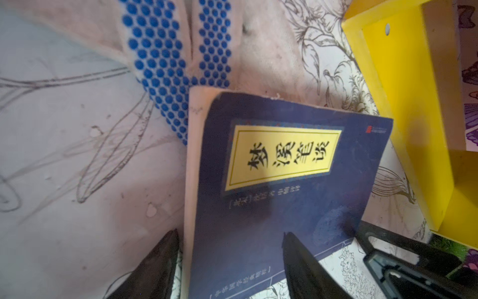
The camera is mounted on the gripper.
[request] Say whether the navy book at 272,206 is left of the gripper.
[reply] nope
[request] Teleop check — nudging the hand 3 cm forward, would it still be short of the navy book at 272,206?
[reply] nope
